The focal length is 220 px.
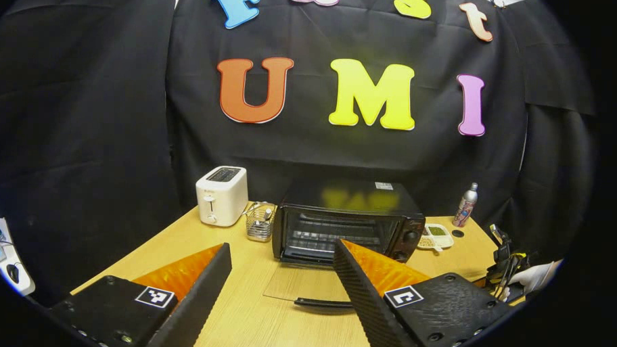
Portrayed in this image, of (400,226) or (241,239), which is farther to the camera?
(241,239)

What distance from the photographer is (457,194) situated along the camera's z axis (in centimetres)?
77.4

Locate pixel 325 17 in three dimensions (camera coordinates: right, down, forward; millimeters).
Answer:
(84, -668, 623)

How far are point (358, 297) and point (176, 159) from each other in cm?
92.4

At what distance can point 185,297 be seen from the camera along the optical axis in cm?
7.0

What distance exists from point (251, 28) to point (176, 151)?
0.665 metres

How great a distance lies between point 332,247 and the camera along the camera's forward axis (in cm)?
49.9

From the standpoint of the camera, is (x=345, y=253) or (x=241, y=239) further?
(x=241, y=239)

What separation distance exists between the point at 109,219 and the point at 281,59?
0.938 meters

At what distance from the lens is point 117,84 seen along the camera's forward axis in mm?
447

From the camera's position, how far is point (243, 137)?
77.1 centimetres

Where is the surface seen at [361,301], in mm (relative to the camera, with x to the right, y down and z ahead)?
(29, 75, 91)

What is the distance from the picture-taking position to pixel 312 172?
0.790 meters

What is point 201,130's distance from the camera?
0.756m

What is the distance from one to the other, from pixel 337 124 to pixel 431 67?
483mm

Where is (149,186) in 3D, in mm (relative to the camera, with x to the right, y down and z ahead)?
(-619, 73, 681)

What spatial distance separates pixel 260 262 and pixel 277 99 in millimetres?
607

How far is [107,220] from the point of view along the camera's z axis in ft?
1.657

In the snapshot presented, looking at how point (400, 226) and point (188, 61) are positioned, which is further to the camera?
point (188, 61)

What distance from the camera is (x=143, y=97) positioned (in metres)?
0.567

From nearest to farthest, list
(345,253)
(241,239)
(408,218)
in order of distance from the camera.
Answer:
1. (345,253)
2. (408,218)
3. (241,239)

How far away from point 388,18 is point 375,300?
96.7 cm

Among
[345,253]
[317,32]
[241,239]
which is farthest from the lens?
[317,32]
